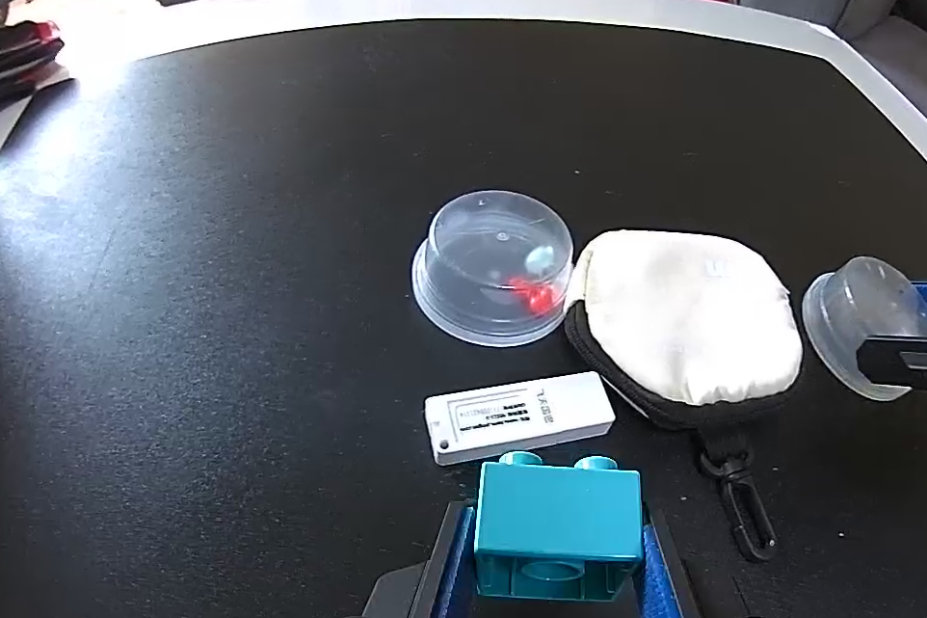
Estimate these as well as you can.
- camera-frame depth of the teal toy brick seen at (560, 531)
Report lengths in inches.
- around 4.2 inches
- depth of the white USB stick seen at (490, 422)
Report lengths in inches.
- around 6.9 inches
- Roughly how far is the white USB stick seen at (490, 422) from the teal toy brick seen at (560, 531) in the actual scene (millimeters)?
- around 74 millimeters
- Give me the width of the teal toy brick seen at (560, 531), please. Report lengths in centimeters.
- around 3.1 centimeters
